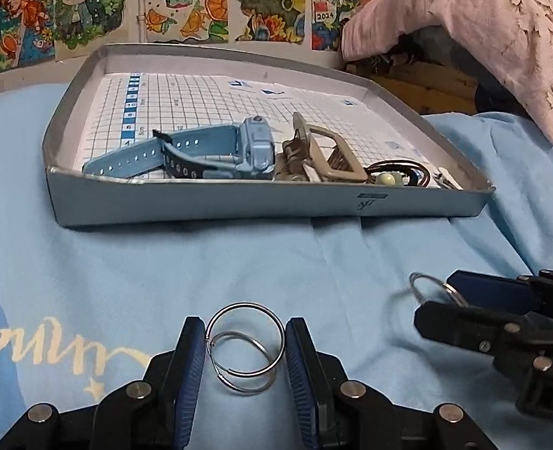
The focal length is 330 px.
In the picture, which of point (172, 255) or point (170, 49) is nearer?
point (172, 255)

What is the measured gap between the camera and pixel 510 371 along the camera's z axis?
9.1 cm

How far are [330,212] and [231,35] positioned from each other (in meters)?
0.970

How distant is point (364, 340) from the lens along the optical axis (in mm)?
137

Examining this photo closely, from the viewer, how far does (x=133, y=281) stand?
0.448 feet

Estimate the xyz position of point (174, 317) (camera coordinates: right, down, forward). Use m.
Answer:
(-0.042, 0.038, 0.128)

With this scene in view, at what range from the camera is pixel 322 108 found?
354 millimetres

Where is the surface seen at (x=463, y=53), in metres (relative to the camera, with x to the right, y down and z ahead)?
(0.384, -0.348, 0.528)

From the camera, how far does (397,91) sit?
34.88 inches

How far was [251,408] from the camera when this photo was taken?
0.339ft

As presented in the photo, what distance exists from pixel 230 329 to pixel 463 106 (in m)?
0.762

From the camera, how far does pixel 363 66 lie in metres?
0.974

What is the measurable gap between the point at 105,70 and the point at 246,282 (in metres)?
0.298

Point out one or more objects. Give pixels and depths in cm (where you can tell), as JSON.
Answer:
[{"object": "beige buckle", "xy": [320, 149]}, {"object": "blue watch", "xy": [250, 149], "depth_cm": 17.5}, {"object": "shallow grey tray", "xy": [250, 205], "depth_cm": 17.3}, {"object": "light blue sheet", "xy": [35, 219], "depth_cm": 14.0}, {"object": "pink cloth", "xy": [492, 30], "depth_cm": 43.5}]

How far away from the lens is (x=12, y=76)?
30.28 inches

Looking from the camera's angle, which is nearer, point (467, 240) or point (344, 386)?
point (344, 386)

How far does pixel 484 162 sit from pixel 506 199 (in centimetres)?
6.6

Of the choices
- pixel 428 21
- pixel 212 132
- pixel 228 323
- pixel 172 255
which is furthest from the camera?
pixel 428 21
